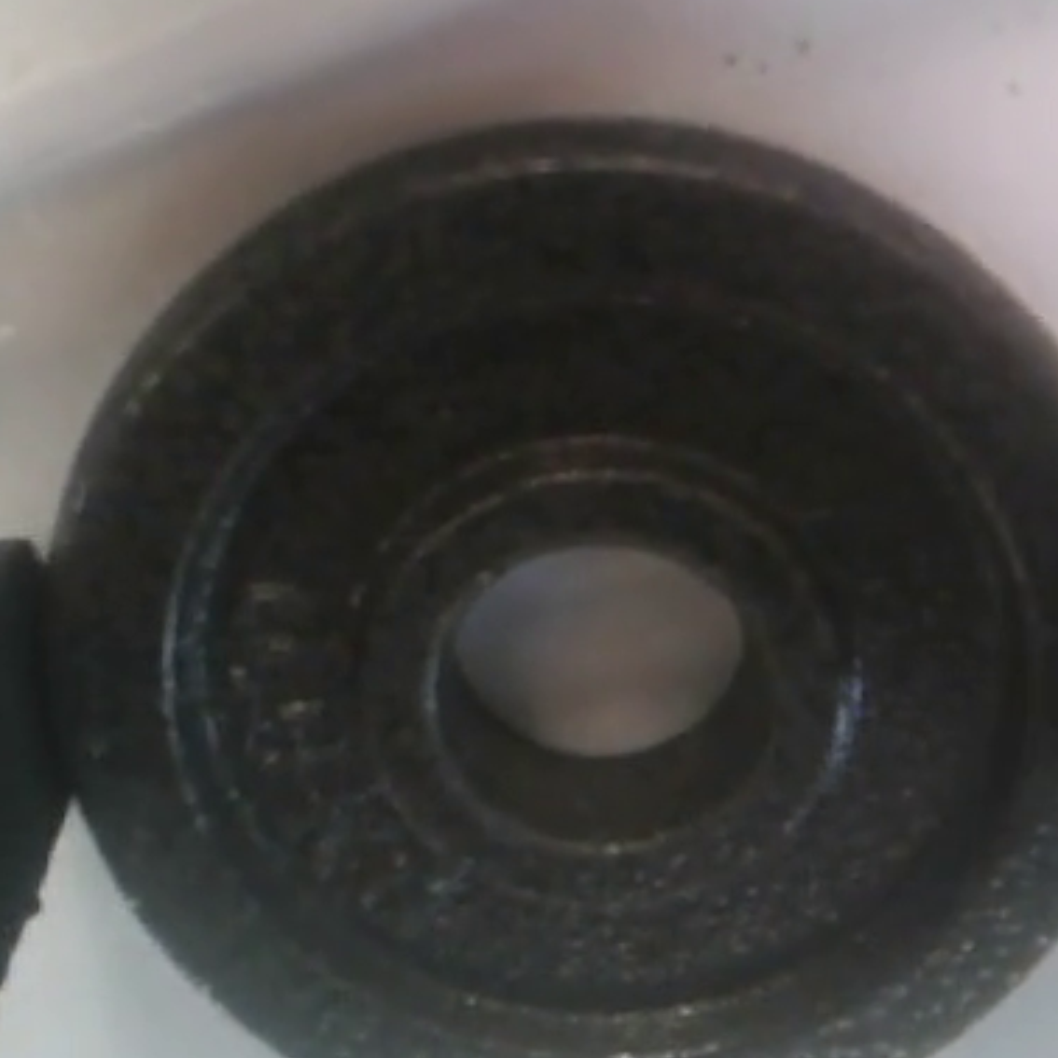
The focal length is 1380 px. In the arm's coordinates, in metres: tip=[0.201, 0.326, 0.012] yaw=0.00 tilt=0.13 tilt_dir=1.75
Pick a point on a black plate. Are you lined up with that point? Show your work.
Black plate: at (597, 625)
Going straight down, the gripper lands at: (567, 707)
Gap right in the picture ≈ 0.003 m
Gap up in the picture ≈ 0.007 m
Picture right, in the arm's axes = (cos(yaw), sin(yaw)) = (cos(0.00), sin(0.00)) = (1.000, 0.000)
Picture up, in the arm's axes = (-sin(yaw), cos(yaw)) = (0.000, 1.000)
Move = gap right * picture right + gap up * picture up = 0.003 * (1.000, 0.000) + 0.007 * (0.000, 1.000) = (0.003, 0.007) m
New position = tip + move = (0.201, 0.326) + (0.003, 0.007) = (0.204, 0.333) m
Length of the move = sqrt(0.003^2 + 0.007^2) = 0.008 m
Lined up (within 0.02 m)? 0.008 < 0.02, so yes
